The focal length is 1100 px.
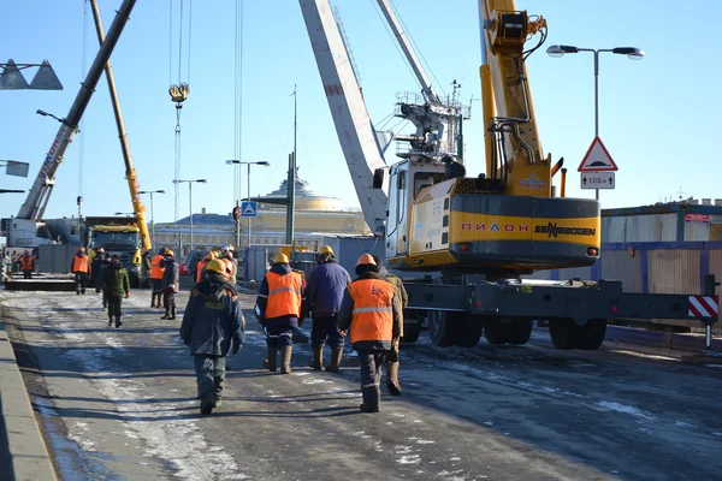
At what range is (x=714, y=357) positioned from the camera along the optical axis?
706 inches

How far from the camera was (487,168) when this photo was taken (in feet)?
59.4

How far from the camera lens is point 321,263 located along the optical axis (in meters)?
15.8

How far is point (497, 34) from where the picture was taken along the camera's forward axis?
17.8 meters

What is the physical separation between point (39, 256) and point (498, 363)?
141ft

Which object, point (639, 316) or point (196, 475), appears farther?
point (639, 316)

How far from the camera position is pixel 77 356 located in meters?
17.3

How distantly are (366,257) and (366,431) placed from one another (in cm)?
248

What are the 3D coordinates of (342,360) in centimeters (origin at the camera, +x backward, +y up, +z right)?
(-1708, -185, -29)

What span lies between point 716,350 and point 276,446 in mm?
12771

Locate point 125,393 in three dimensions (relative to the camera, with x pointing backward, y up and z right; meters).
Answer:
(-12.91, -1.80, -2.75)

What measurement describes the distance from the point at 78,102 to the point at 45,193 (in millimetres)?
5353

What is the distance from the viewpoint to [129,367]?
15.9 m

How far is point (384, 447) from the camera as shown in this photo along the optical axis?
9.41 m

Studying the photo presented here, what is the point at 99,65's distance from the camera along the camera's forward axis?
2136 inches

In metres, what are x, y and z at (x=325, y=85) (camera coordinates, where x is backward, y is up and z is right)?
(-47.78, 6.70, -1.54)

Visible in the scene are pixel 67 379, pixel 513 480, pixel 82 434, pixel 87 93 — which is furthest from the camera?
pixel 87 93

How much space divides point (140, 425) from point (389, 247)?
11310mm

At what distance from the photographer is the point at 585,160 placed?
2406 cm

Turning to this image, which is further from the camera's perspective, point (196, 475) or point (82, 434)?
point (82, 434)

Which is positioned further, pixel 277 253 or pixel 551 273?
pixel 551 273

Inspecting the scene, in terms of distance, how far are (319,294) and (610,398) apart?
462cm

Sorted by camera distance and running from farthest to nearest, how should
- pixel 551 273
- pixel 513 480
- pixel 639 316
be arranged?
pixel 551 273
pixel 639 316
pixel 513 480
